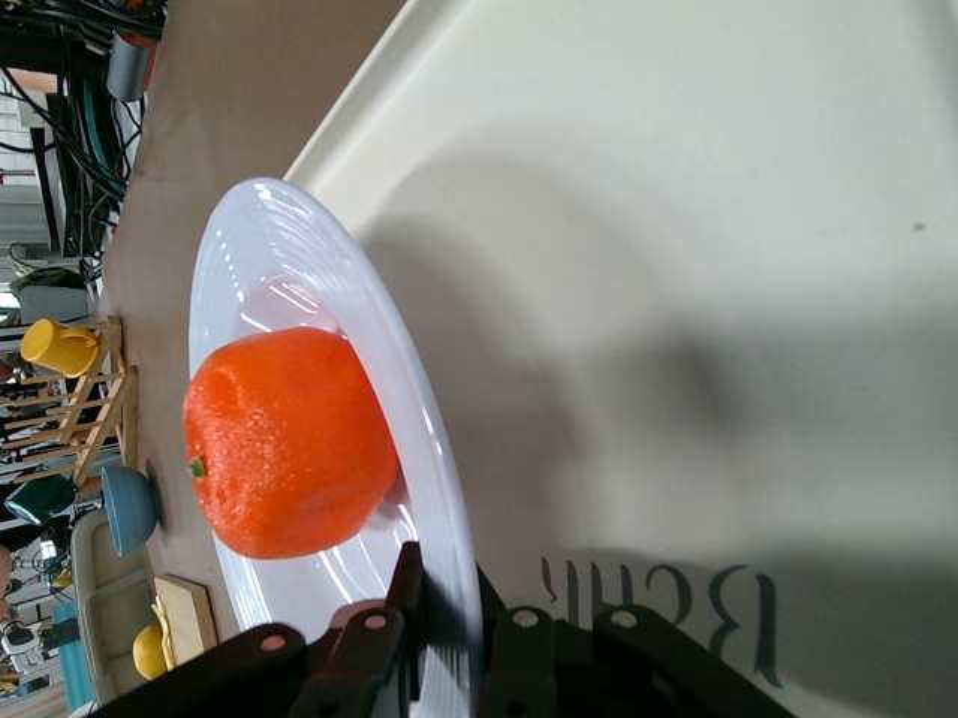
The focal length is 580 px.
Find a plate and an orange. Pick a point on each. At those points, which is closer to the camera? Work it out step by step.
Plate: pixel (280, 265), depth ≈ 18.2 cm
Orange: pixel (291, 452), depth ≈ 15.9 cm
Depths: 15.9 < 18.2
Answer: orange
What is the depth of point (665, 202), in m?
0.134
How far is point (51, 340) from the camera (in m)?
0.822
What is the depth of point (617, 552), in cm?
16.2
